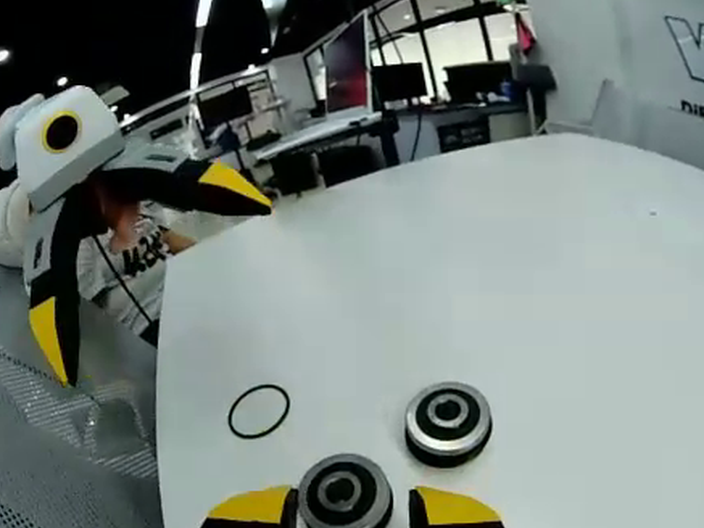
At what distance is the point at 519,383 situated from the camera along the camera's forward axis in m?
0.168

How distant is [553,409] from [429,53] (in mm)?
4222

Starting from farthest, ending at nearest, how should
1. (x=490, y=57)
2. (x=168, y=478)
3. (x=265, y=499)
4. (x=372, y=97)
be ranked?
(x=490, y=57) → (x=372, y=97) → (x=168, y=478) → (x=265, y=499)

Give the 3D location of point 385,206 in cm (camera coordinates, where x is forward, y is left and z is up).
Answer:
(47.2, -4.7, 8.1)

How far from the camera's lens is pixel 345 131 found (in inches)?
25.35

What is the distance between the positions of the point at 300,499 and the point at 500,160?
0.667 m

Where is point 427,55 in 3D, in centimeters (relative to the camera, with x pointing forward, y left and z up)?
(339.6, -85.1, 248.2)

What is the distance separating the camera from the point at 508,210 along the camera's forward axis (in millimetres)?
386

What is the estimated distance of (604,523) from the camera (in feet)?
0.274

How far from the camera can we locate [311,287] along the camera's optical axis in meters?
0.317

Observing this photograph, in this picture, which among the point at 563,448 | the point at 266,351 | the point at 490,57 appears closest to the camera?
the point at 563,448

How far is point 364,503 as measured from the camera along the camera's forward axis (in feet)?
0.371

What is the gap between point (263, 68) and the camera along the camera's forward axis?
172.32 inches

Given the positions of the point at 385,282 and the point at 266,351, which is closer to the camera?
the point at 266,351

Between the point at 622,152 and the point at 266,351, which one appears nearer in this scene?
the point at 266,351

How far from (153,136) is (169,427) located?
5423mm

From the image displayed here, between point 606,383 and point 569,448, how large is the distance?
0.053 metres

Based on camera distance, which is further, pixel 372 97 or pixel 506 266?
pixel 372 97

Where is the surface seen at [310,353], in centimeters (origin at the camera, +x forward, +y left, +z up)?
(23.5, 3.0, -6.3)

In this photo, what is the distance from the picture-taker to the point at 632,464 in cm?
10.2

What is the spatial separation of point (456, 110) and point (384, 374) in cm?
206.1

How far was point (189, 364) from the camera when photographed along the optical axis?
0.254 m

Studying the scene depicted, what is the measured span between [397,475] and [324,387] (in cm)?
7.9
